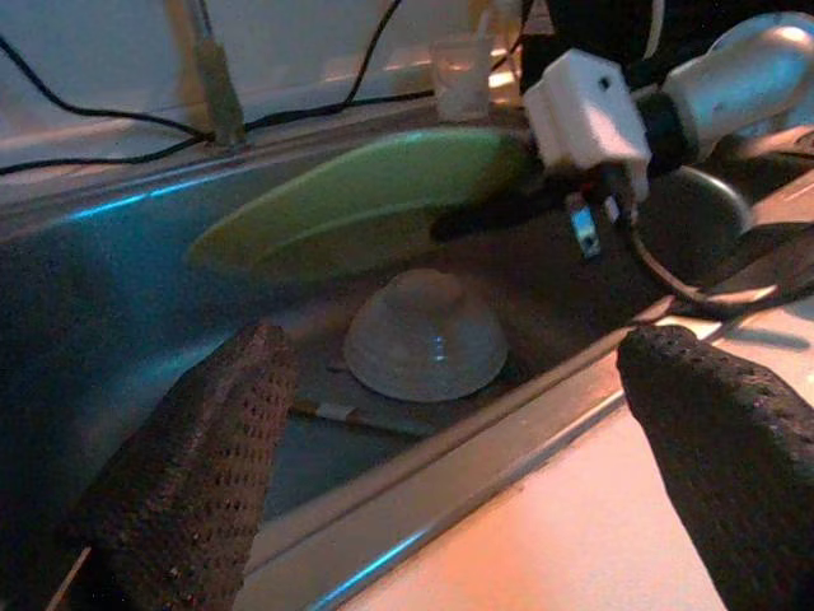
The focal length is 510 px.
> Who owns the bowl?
I can't tell who owns the bowl from the photo.
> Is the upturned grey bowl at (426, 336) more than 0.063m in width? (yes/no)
Yes
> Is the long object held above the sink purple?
No, the long object above the sink is green.
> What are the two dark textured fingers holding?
The two dark textured fingers aren't holding anything; they are open and apart.
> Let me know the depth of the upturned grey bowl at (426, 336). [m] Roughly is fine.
About 0.46m
